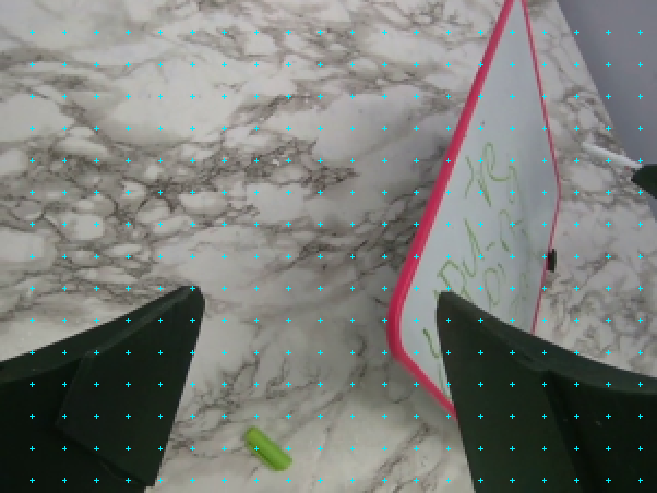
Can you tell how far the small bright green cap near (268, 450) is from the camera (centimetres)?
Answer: 30.8 cm
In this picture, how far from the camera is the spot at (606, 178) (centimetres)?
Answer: 63.9 cm
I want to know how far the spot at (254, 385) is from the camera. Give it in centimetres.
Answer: 32.6 cm
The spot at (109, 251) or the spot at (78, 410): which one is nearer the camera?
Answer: The spot at (78, 410)
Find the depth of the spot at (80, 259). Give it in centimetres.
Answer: 29.8 cm
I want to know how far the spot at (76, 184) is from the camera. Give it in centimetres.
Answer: 31.1 cm
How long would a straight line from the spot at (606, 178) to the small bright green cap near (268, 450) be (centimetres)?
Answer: 65.0 cm
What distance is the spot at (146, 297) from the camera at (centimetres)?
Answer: 31.0 cm
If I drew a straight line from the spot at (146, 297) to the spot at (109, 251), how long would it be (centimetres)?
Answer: 4.5 cm
